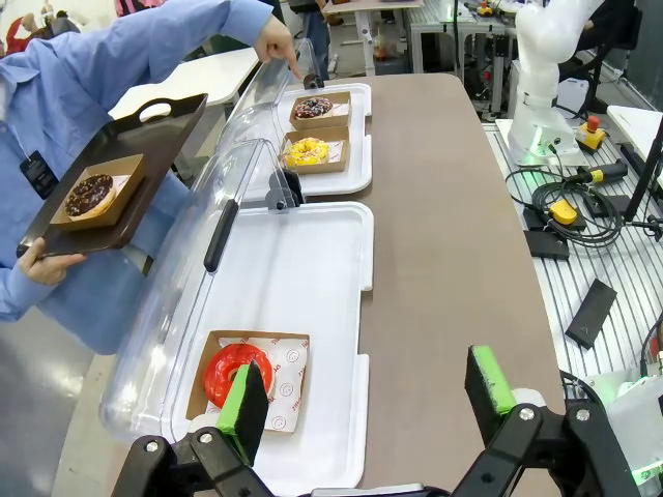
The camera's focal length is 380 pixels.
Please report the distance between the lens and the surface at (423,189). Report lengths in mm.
702 millimeters
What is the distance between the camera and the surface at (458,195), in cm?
68.5 centimeters
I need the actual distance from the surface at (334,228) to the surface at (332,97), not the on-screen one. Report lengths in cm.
52.2 centimeters
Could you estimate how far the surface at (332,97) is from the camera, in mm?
969 millimeters
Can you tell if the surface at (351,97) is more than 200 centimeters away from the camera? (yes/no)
no
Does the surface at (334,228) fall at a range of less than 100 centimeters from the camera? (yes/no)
yes
